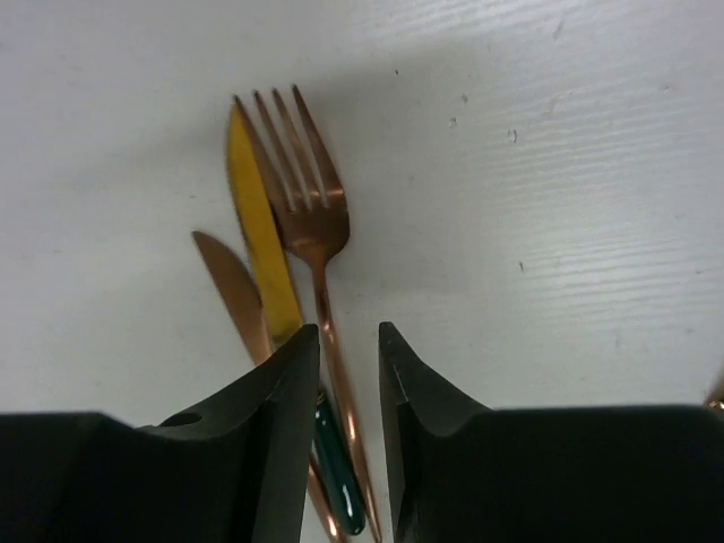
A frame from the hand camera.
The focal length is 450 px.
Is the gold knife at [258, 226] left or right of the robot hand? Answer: left
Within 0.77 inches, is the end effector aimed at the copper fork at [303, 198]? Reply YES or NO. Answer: NO
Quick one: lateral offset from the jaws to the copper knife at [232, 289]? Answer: 1.8 inches to the left
